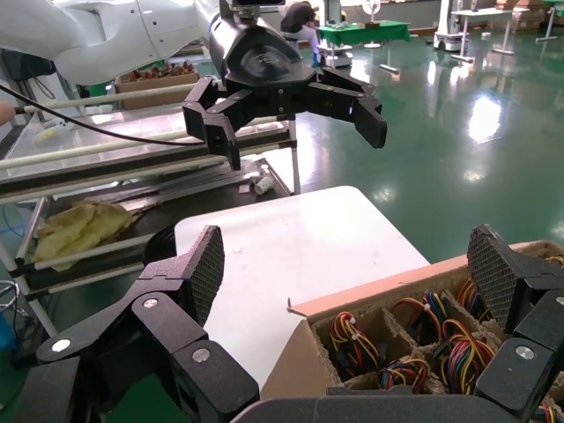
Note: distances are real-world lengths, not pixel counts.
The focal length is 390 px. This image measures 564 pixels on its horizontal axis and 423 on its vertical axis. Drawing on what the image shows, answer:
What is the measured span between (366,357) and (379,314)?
0.067m

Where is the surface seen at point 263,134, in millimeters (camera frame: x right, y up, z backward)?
(-59, 252, -1276)

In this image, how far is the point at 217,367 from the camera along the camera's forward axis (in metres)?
0.080

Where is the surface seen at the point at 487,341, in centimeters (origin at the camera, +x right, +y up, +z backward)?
(22.8, -14.5, -40.3)

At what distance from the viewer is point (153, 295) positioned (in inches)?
4.17

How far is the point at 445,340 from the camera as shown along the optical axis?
0.397 metres

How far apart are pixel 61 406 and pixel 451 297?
1.541ft

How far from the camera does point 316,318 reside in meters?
0.429

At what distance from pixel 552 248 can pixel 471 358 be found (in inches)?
10.23

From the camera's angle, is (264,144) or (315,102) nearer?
(315,102)

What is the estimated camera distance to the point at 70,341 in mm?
91

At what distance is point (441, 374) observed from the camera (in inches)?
14.95

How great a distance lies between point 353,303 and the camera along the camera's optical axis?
439 mm

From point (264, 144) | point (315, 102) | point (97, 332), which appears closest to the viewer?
point (97, 332)

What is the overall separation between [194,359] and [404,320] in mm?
406

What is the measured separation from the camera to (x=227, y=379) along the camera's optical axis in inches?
3.02

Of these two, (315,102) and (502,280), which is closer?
(502,280)
